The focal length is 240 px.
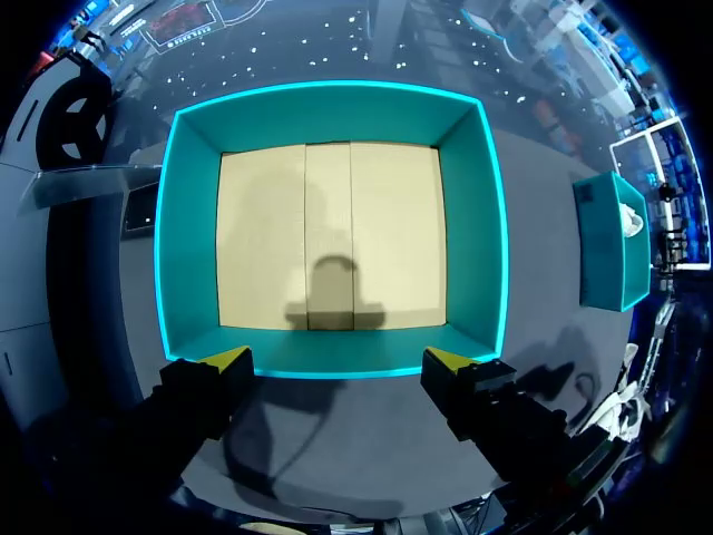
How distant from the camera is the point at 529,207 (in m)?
0.347

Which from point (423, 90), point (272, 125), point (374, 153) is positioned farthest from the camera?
point (374, 153)

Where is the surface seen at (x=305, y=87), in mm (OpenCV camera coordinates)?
(-45, -189, 194)

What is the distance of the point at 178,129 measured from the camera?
0.636 ft

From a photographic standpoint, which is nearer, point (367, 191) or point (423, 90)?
point (423, 90)

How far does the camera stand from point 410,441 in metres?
0.346

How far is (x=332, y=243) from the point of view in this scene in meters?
0.331

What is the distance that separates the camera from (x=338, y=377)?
0.199m

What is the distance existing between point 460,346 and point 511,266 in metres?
0.212

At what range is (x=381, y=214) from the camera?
332 millimetres

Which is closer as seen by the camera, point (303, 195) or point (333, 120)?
point (333, 120)

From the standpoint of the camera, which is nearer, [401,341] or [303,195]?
[401,341]

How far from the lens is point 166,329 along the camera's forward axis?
195mm

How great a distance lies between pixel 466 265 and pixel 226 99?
35.7cm

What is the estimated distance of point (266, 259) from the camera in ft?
1.078

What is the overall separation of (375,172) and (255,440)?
1.719ft

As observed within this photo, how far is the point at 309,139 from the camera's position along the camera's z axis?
0.314m

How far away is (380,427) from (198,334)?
1.085 feet

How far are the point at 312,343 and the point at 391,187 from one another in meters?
0.242

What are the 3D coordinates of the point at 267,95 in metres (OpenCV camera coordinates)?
(-0.088, -0.188, 0.197)

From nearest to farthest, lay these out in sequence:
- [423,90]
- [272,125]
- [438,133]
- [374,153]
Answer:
[423,90] → [272,125] → [438,133] → [374,153]

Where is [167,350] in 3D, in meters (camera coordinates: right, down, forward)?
(-0.201, 0.093, 0.193)
